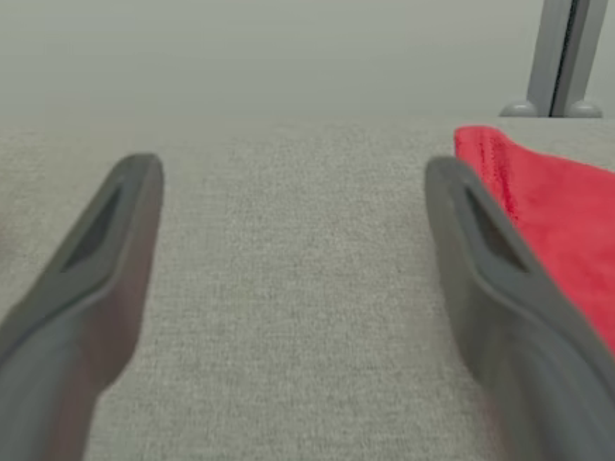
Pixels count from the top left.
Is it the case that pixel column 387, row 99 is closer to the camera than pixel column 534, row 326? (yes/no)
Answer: no
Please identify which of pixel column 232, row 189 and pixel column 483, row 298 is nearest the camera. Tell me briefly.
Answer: Pixel column 483, row 298, it seems.
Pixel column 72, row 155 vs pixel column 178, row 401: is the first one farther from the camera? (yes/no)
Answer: yes
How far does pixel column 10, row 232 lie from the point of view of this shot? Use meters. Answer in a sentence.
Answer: It's 0.330 m away.
